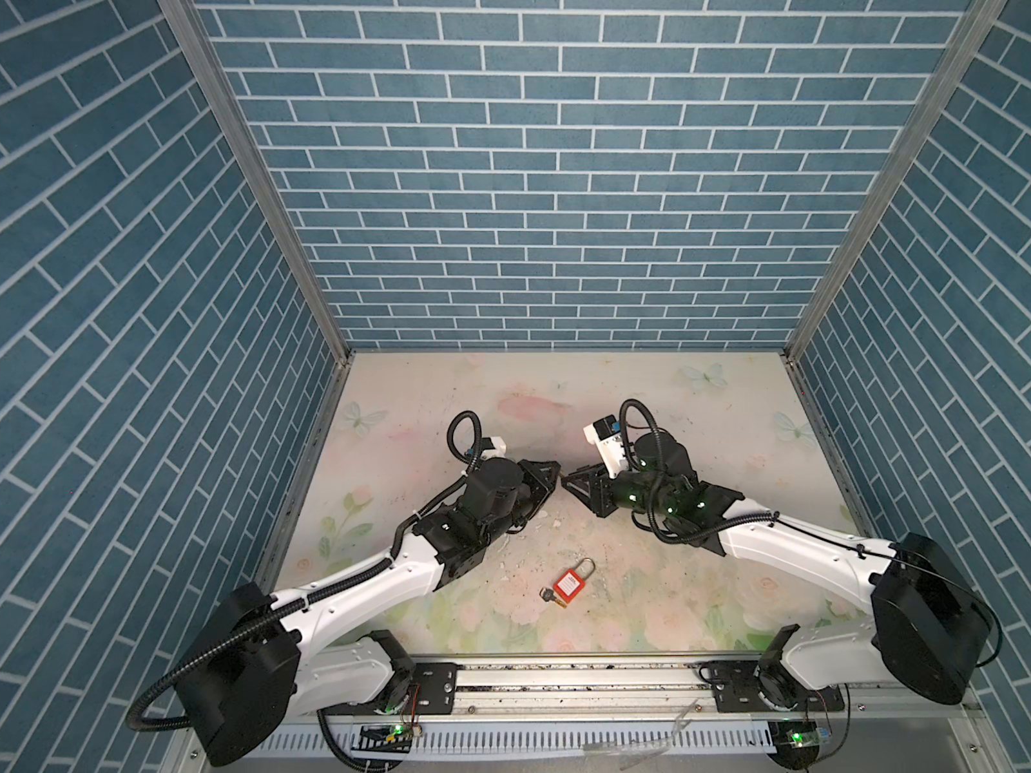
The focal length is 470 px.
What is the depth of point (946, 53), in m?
0.76
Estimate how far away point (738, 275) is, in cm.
109.5
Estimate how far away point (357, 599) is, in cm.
48.2
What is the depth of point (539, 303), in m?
1.16
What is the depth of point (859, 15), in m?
0.73
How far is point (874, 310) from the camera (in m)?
0.97
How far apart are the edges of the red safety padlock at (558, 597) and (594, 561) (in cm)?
9.4
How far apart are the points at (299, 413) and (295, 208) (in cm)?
43.9
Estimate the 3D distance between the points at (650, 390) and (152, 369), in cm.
94.7
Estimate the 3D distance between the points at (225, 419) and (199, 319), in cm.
17.3
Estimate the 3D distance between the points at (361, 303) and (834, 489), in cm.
115.3
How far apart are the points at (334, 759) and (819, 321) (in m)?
1.30
